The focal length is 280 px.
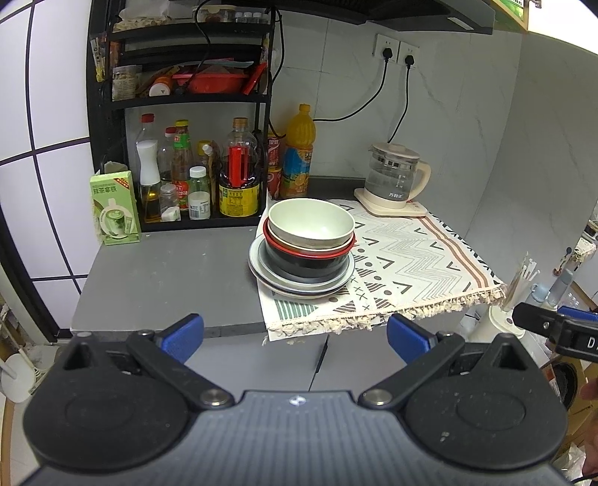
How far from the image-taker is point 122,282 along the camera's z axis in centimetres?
46.5

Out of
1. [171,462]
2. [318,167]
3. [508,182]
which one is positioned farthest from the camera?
[508,182]

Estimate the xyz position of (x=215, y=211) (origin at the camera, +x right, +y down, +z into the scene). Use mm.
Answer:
(-202, -94, 667)

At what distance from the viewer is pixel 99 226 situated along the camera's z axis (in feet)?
1.67

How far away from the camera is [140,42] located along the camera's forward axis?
1.551 feet

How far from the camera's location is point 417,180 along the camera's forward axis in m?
0.85

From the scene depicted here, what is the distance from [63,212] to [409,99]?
1221mm

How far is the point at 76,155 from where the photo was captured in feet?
1.99

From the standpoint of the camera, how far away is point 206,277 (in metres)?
0.51

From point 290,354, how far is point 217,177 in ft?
1.44

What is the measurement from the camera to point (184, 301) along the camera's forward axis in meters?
0.45

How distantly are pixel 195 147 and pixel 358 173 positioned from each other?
0.53m

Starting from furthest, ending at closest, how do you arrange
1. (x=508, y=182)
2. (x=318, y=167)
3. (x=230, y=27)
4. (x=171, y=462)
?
(x=508, y=182)
(x=318, y=167)
(x=230, y=27)
(x=171, y=462)

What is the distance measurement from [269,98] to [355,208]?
412 millimetres

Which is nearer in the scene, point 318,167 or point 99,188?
point 99,188

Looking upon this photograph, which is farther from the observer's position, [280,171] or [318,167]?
[318,167]

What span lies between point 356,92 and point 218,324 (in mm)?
734

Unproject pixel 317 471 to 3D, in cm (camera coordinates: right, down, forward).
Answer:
(0.4, 4.0, 3.8)

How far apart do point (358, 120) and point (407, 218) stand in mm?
341

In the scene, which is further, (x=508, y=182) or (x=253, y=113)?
(x=508, y=182)

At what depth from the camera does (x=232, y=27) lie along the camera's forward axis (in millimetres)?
445

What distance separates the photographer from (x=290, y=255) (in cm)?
43.7

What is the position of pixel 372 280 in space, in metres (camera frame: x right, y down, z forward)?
(0.154, 0.063, 0.553)
